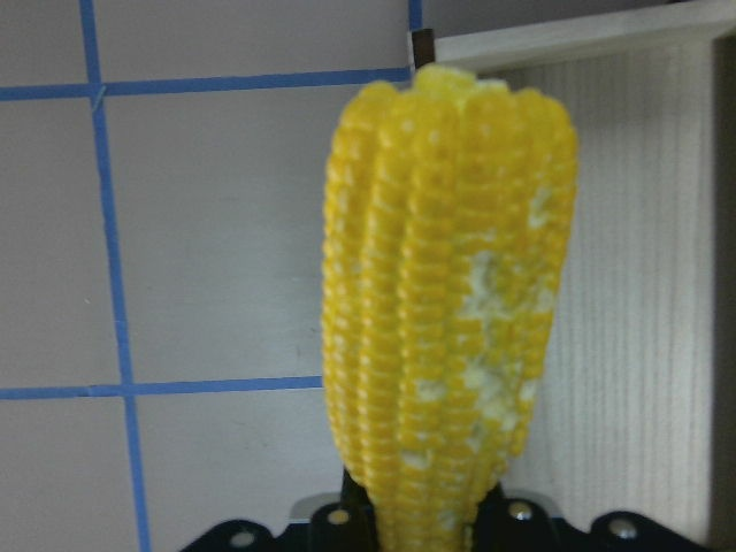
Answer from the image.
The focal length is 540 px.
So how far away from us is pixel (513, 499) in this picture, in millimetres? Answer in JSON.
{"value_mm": 121}

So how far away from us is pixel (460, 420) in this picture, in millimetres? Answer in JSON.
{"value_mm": 110}

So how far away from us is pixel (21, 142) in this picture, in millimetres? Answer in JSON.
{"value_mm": 417}

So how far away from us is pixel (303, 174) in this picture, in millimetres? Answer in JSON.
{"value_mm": 426}

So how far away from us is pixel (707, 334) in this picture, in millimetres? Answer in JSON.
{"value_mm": 417}

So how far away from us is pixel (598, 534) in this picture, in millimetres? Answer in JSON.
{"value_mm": 108}

